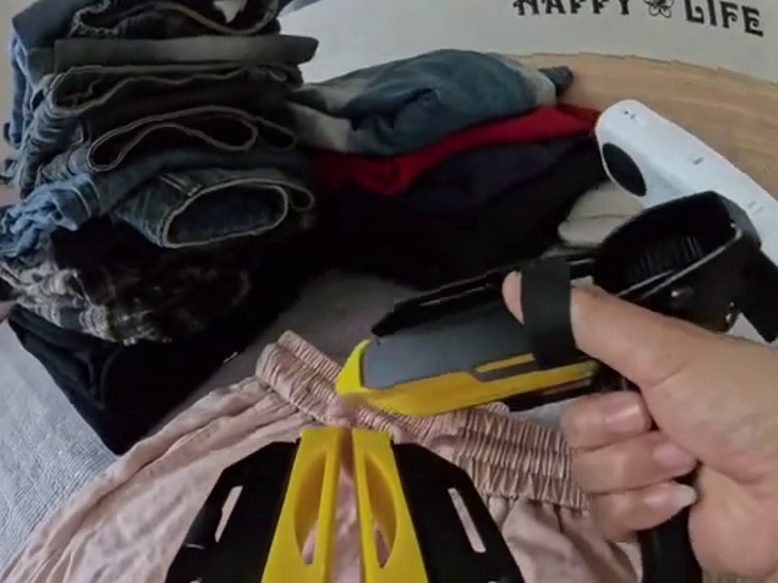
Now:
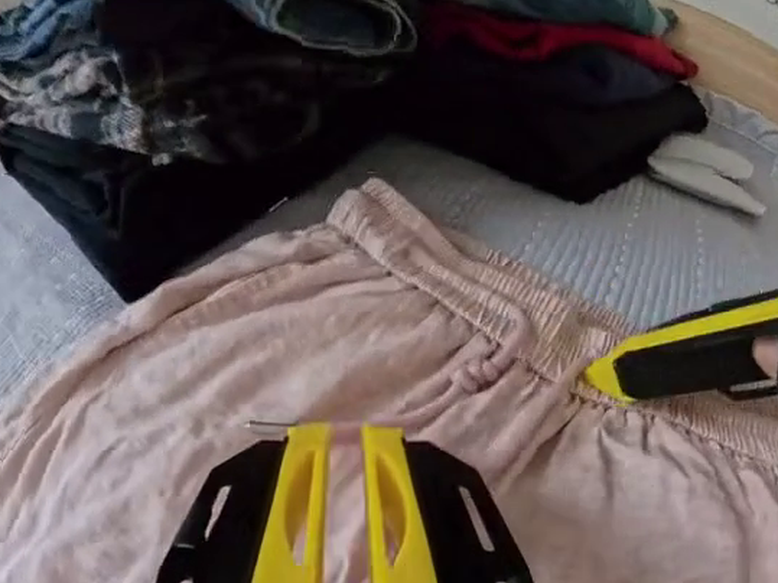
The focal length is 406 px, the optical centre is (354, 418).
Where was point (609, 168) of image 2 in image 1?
[514, 251]
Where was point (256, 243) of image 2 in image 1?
[202, 400]
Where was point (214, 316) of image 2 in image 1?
[170, 466]
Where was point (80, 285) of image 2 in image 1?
[85, 441]
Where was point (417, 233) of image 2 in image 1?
[318, 369]
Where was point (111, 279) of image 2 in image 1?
[104, 439]
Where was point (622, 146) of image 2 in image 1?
[524, 226]
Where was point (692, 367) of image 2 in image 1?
moved
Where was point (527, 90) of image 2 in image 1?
[412, 210]
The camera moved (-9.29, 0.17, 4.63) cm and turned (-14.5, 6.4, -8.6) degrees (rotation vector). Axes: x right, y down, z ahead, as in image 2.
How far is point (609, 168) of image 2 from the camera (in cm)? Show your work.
In image 1: (514, 251)
Lens distortion: too large to triangulate
Depth ≈ 30.0 cm
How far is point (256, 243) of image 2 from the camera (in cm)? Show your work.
In image 1: (202, 400)
Lens distortion: too large to triangulate
Depth ≈ 26.0 cm
